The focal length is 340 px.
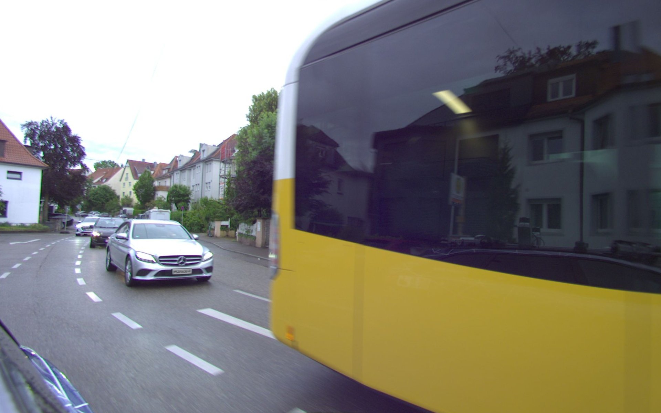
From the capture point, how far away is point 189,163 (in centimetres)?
5892

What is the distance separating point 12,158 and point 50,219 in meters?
8.24

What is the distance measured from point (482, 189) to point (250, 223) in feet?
73.3

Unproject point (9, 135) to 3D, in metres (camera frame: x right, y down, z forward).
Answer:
(-32.32, -6.92, 35.16)

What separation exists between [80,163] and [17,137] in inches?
299

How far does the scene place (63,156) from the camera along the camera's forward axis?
41.0 m

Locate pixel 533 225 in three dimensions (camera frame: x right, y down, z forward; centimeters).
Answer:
(127, 12, 210)

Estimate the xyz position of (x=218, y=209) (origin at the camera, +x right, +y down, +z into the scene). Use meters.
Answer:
(-10.49, 0.35, 33.59)

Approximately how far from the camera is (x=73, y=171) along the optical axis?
43.3m

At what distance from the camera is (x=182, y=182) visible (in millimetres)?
62978

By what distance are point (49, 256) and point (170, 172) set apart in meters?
62.8

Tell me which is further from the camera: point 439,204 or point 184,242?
point 184,242

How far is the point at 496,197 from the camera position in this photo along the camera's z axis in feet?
6.74

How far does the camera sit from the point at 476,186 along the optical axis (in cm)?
215

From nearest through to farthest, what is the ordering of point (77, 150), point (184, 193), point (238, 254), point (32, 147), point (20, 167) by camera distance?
point (238, 254), point (20, 167), point (32, 147), point (77, 150), point (184, 193)

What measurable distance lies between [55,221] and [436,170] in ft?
150

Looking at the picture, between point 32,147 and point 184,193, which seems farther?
point 184,193

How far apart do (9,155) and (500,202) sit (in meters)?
45.6

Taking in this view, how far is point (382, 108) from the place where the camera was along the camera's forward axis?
2.39 m

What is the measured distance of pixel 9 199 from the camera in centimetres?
3380

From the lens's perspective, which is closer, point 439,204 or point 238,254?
point 439,204

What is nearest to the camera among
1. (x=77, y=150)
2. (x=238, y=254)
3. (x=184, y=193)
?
(x=238, y=254)

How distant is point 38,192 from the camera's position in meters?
35.6
